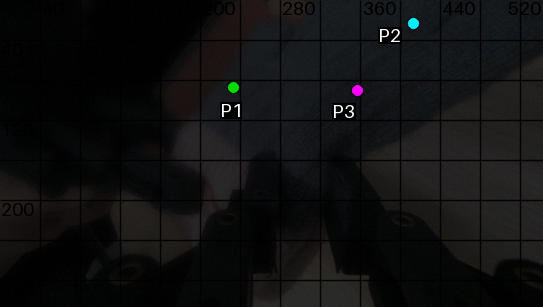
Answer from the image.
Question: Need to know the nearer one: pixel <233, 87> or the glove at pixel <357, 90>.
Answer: It's the glove at pixel <357, 90>.

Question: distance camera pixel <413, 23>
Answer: The camera is 8.7 cm from pixel <413, 23>.

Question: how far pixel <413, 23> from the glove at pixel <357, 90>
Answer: Somewhere around 2.7 cm.

